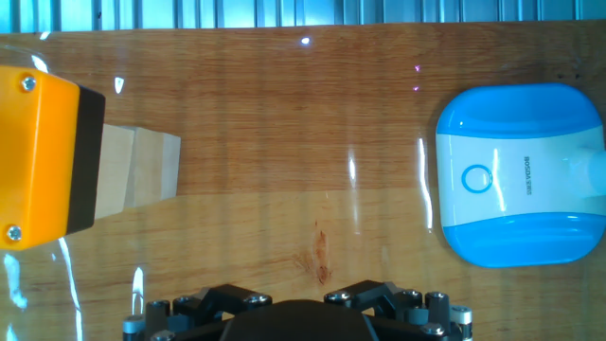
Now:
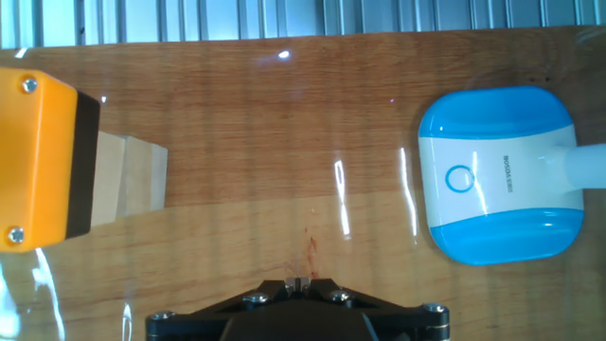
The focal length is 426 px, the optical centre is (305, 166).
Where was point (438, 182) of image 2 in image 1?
[454, 181]
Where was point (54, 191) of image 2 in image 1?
[54, 189]
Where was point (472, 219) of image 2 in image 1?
[488, 220]
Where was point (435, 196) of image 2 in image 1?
[449, 195]
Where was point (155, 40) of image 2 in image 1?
[171, 26]
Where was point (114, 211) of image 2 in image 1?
[121, 202]
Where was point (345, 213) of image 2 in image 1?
[356, 208]
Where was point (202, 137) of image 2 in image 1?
[215, 127]
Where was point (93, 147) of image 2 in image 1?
[97, 142]
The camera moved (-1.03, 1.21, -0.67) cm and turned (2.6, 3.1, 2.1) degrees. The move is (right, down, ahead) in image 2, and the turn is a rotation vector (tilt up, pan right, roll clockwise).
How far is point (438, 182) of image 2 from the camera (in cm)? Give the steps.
Same point in image 1: (454, 181)
Lens distortion: small
With the camera's turn undone = (454, 181) rotated by (-2.6, -3.1, -2.1) degrees = (430, 195)
Disparity in y = 195 - 182 = 13 px
Pixels from centre = 195 - 166 = 29 px
Depth = (focal length * move down - pixels from centre * move ahead) / disparity = (426 * 1.21 - 29 * (-0.67)) / 13 = (515.46 - (-19.43)) / 13 = 534.89 / 13 = 41.1 cm
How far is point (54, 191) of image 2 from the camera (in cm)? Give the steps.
Same point in image 1: (54, 189)
Lens distortion: small
With the camera's turn undone = (54, 189) rotated by (-2.6, -3.1, -2.1) degrees = (22, 220)
Disparity in x = 22 - 54 = -32 px
Pixels from centre = 22 - 305 = -283 px
Depth = (focal length * move right - pixels from centre * move ahead) / disparity = (426 * (-1.03) - (-283) * (-0.67)) / (-32) = (-438.78 - 189.61) / (-32) = -628.39 / (-32) = 19.6 cm
